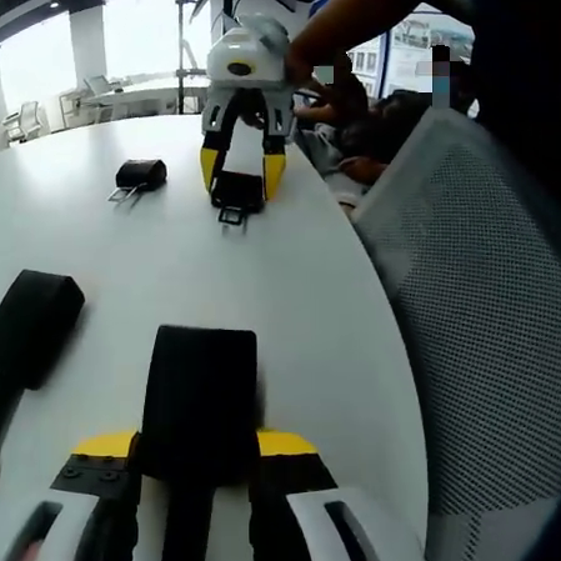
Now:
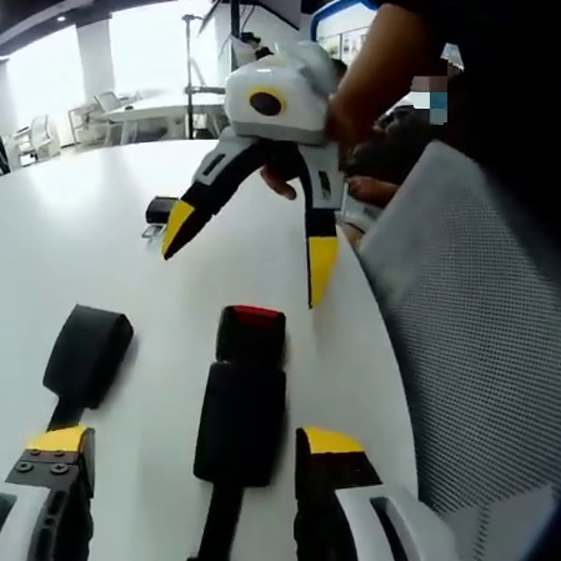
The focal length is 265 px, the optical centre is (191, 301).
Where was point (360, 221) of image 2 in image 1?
[357, 200]
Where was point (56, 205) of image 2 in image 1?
[30, 179]
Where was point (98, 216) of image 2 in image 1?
[68, 186]
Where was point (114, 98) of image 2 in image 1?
[104, 81]
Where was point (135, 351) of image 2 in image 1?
[86, 320]
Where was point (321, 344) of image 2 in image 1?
[310, 314]
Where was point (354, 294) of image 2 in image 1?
[348, 260]
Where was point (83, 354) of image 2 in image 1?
[22, 321]
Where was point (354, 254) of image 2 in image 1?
[347, 220]
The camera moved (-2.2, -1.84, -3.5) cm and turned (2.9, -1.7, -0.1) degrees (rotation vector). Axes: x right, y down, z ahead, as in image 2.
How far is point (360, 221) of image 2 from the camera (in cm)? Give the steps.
In image 1: (357, 200)
Lens distortion: too large to triangulate
Estimated depth ≈ 59.6 cm
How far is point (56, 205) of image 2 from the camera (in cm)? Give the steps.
In image 1: (30, 179)
Lens distortion: too large to triangulate
Estimated depth ≈ 41.1 cm
